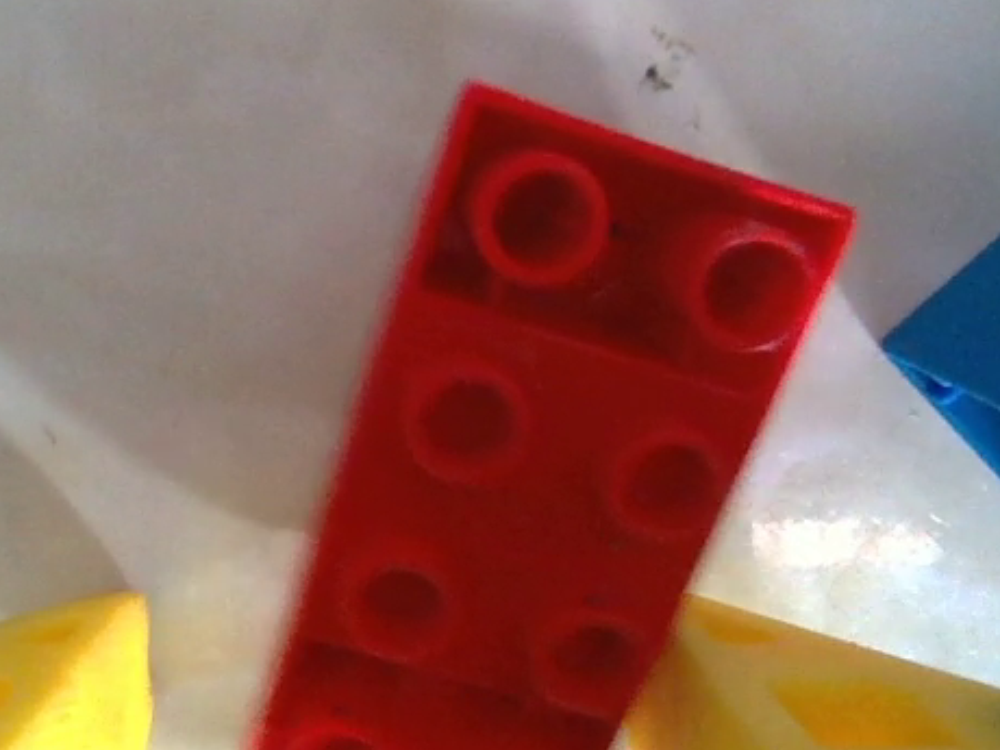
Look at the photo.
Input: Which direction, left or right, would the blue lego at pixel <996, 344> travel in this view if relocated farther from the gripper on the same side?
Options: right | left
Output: right
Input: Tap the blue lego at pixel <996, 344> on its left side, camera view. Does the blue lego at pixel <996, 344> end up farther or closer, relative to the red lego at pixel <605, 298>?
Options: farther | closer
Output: farther
